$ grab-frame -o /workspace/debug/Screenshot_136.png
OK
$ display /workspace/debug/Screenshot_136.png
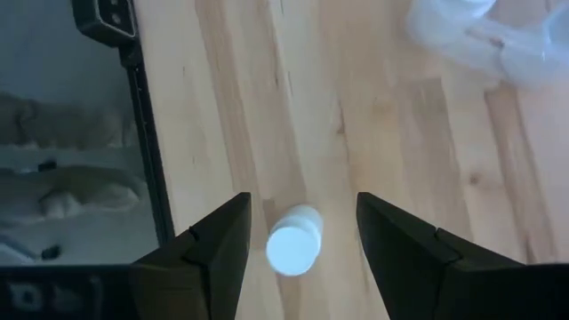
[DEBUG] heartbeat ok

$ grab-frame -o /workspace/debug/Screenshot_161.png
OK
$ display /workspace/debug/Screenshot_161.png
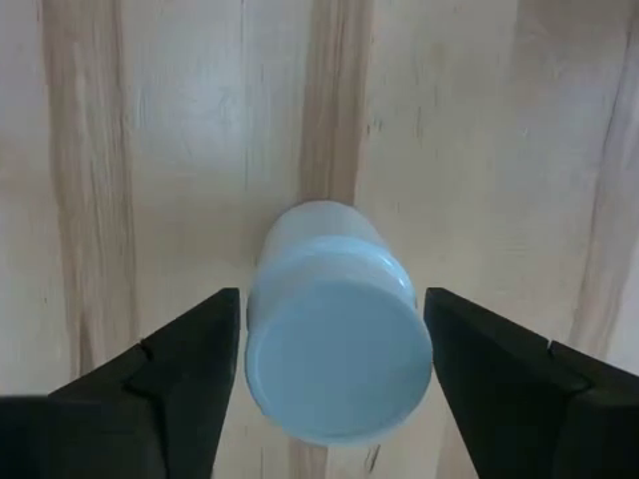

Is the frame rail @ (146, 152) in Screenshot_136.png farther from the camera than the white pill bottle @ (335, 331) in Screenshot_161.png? yes
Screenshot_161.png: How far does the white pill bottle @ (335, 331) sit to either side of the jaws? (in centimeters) left: 0.4 cm
